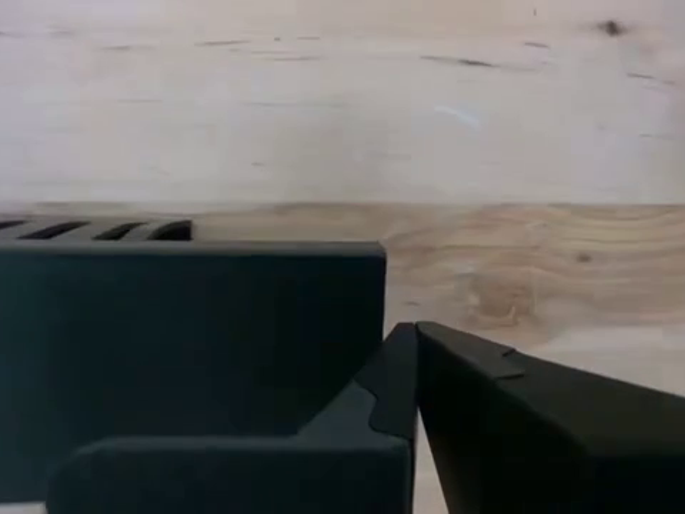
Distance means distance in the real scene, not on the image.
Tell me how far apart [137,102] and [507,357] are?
0.377ft

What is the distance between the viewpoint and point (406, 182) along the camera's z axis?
0.133 metres

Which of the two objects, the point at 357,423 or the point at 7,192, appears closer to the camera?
the point at 357,423

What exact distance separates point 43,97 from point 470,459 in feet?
0.452

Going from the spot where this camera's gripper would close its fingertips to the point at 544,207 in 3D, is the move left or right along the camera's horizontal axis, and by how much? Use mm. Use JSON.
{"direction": "right", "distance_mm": 44}

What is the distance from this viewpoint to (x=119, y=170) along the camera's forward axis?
0.133 metres

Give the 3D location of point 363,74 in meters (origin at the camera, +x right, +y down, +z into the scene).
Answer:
(0.006, -0.050, 0.128)

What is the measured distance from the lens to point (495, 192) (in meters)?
0.134

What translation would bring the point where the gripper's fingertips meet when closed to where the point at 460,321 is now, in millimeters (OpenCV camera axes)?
(20, 1, 33)

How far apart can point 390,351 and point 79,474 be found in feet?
0.185

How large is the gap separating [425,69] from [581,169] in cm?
5.4

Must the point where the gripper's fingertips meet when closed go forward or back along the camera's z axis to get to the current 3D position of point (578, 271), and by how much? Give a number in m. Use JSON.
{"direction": "forward", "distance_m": 0.030}

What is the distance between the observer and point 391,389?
0.071 m

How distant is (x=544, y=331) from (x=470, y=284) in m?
0.029

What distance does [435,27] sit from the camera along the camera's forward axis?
12.5cm

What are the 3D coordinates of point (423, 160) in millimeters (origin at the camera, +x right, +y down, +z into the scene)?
(23, -27, 132)

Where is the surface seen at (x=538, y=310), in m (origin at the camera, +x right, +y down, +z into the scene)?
(0.061, 0.017, 0.140)

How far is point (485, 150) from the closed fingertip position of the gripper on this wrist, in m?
0.060

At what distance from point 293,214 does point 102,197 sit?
54 mm

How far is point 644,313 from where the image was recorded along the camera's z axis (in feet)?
0.461

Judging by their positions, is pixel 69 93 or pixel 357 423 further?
pixel 69 93

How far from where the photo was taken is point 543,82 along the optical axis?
0.128 m

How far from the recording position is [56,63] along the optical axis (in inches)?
5.01

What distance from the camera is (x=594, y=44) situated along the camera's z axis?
0.413ft
